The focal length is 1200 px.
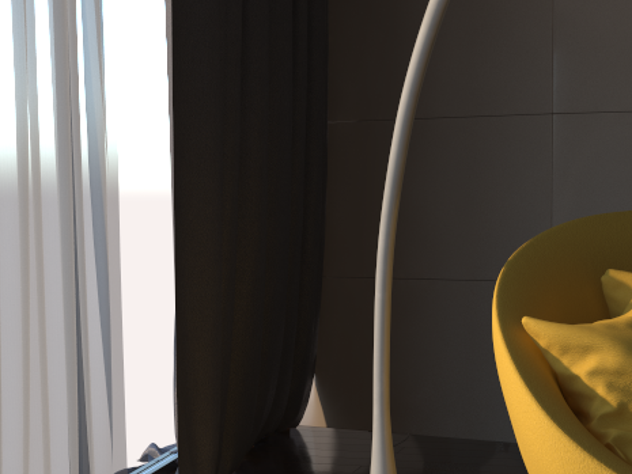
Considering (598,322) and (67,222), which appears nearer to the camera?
(598,322)

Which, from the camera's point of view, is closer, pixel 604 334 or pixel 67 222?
pixel 604 334

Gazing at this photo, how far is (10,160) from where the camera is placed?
3.31 m

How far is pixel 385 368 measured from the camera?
10.8 ft

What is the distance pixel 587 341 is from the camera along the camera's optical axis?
9.39ft

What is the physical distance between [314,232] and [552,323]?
7.53 ft

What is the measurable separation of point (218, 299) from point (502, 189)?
5.73ft

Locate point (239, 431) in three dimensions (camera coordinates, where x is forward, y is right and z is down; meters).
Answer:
(4.36, -0.28, 0.71)

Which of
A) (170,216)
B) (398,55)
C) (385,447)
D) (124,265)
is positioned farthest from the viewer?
(398,55)

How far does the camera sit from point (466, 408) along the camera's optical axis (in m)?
5.14

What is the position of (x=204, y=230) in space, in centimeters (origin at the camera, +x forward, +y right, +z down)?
(370, -34, -2)

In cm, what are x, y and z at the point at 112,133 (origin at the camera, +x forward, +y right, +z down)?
(400, -66, -33)

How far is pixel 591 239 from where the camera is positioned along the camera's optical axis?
3442 mm

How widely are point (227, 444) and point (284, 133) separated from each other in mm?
1203

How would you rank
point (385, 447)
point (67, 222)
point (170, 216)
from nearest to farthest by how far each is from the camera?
point (385, 447) → point (67, 222) → point (170, 216)

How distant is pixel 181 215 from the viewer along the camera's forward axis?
11.9 ft

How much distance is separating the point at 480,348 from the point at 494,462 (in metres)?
0.60

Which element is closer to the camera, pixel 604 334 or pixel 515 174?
pixel 604 334

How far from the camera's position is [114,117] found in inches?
158

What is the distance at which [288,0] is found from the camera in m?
4.61

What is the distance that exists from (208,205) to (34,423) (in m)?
0.83

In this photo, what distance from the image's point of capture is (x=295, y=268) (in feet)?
16.2

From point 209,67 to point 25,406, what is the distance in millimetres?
1160
